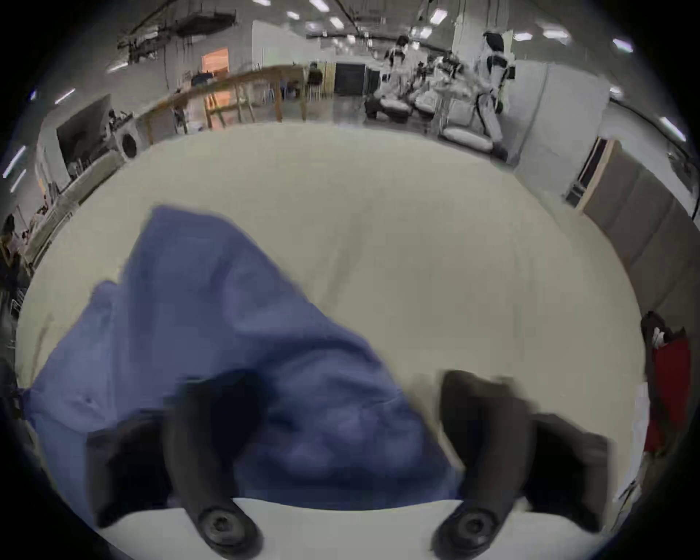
Query: From the camera, how far is the spot at (276, 167)? (in centimeters) Number only.
Result: 26.5
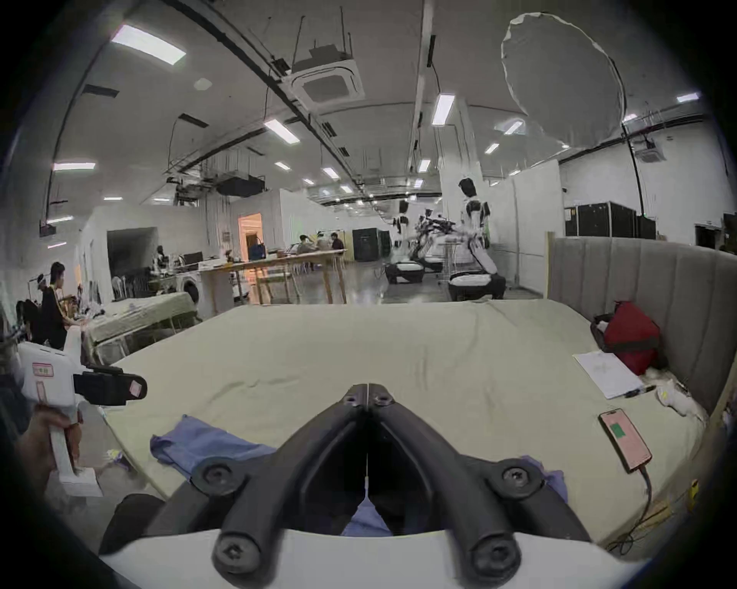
Query: From the camera, how far is the spot at (479, 213)? (in centimeters) Number only.
Result: 210.7
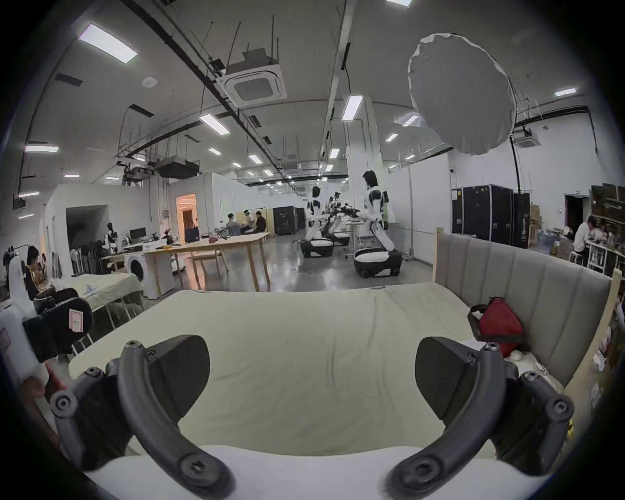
Query: From the camera, how far is the spot at (384, 199)? (in centimeters) Number only.
Result: 237.8
